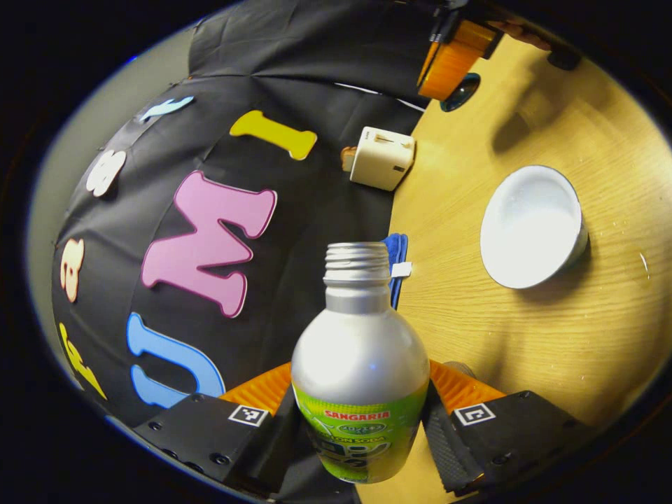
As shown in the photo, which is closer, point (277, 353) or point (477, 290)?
point (477, 290)

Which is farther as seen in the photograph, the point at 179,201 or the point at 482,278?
the point at 179,201

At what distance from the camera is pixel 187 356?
39.3 centimetres

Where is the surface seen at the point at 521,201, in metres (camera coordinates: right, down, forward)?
(0.134, -0.044, 0.118)

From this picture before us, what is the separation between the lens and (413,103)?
0.60m

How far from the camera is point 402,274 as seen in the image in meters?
0.45

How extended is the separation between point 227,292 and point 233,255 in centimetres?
10.2

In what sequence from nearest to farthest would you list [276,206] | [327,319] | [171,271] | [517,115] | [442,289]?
1. [327,319]
2. [517,115]
3. [442,289]
4. [171,271]
5. [276,206]

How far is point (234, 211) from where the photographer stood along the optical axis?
1.727 ft

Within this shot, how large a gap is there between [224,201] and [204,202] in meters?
0.06

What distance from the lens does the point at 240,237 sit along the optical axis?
516 mm

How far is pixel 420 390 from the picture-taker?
0.07 meters

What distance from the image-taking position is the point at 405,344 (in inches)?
2.92

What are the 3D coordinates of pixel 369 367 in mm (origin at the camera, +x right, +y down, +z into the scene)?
(10, 44, 65)

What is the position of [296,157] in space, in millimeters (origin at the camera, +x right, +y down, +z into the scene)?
(-127, -323, 619)

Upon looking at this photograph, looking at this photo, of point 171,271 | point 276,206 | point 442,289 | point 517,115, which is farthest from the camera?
point 276,206

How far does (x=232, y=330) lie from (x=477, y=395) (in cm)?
51.4

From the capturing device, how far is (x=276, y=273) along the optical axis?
0.53 m

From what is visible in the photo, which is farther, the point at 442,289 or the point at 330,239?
the point at 330,239

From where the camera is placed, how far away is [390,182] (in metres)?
0.65

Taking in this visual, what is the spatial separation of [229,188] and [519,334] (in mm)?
660

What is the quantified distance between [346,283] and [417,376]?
5.1 cm

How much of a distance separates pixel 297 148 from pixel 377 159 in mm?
261
